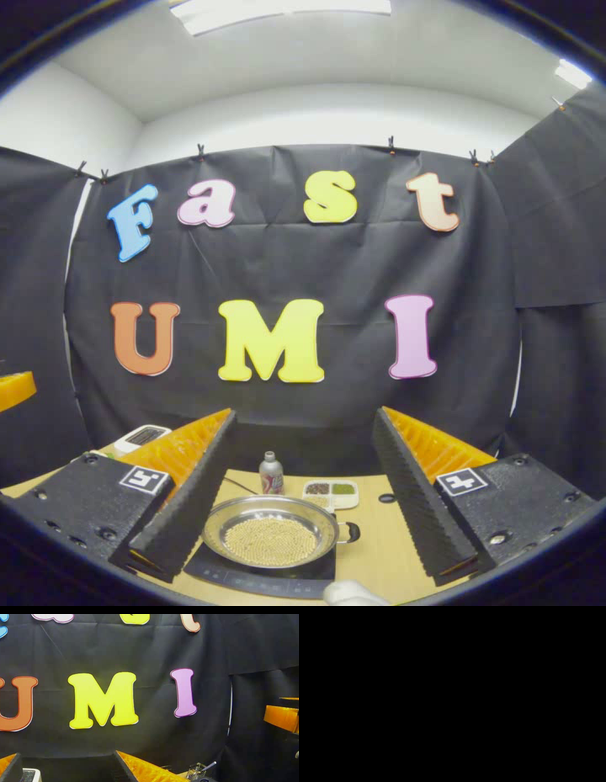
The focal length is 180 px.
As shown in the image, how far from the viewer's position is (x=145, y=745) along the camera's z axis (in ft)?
2.895

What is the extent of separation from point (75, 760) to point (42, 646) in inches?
24.19

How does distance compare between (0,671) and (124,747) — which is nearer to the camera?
(0,671)

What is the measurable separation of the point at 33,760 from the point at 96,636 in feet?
2.389

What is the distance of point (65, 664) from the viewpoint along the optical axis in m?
0.686

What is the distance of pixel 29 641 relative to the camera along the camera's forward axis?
597 millimetres

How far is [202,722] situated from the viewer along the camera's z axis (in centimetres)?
98.6

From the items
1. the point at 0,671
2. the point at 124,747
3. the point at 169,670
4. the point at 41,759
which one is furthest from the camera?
the point at 169,670

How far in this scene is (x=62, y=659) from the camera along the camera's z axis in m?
0.677

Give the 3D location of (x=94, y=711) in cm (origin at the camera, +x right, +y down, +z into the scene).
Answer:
(-23.9, 6.9, 74.7)

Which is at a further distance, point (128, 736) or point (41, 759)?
point (128, 736)

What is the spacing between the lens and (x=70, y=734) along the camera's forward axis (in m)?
0.701

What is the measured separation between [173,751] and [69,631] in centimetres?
89.5

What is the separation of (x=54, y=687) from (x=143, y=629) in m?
0.561

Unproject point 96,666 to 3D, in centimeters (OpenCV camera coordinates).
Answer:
(-23.7, -16.2, 75.5)

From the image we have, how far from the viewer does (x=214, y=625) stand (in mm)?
1043

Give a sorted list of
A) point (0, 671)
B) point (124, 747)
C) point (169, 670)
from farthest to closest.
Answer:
point (169, 670)
point (124, 747)
point (0, 671)

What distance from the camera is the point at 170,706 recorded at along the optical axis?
0.935 m

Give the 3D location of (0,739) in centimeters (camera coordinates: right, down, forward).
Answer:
(-61.1, 23.7, 54.5)

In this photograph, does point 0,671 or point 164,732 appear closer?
point 0,671

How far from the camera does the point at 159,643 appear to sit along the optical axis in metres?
0.906

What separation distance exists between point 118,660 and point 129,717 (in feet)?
1.013

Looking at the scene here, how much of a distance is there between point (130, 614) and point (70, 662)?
44.8 centimetres
